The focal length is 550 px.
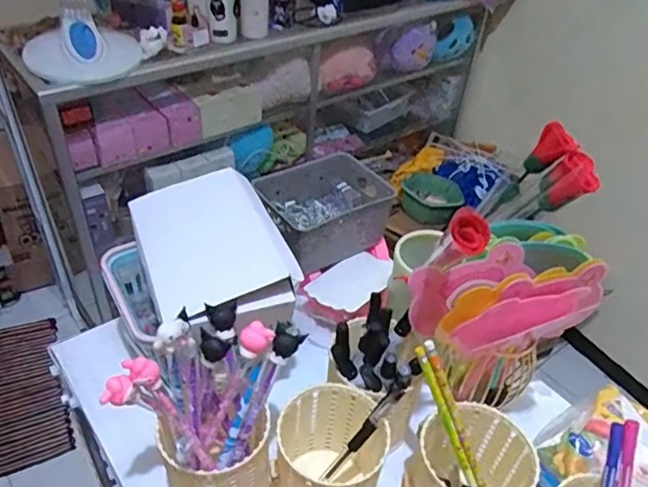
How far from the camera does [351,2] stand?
5.213 ft

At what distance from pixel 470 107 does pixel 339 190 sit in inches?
62.32

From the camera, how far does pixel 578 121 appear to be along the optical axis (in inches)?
78.82

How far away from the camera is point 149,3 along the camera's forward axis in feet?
4.46

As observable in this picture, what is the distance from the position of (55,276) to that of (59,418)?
1.668 ft

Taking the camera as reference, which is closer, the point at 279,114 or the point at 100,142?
the point at 100,142

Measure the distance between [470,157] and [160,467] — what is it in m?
1.70

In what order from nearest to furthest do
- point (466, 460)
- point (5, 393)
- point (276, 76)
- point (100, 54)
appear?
point (466, 460)
point (100, 54)
point (276, 76)
point (5, 393)

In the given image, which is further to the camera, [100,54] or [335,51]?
[335,51]

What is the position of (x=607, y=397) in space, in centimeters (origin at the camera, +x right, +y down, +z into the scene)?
(24.9, 13.5, 48.7)

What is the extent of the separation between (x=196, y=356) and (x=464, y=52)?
179.8 cm

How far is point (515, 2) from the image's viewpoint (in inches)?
73.61

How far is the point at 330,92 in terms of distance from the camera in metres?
1.71

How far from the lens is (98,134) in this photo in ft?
4.07

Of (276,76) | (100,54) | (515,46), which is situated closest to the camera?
(100,54)

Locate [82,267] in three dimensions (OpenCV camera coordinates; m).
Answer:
(-0.850, 0.085, 1.927)

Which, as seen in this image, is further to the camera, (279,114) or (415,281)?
(279,114)

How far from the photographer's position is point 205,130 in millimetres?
1413

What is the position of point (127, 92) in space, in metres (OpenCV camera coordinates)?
(-0.431, -0.331, 1.212)

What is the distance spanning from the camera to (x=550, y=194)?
0.46 metres

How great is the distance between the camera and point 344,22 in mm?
1534

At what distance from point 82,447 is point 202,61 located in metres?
1.13

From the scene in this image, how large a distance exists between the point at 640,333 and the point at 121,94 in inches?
68.89
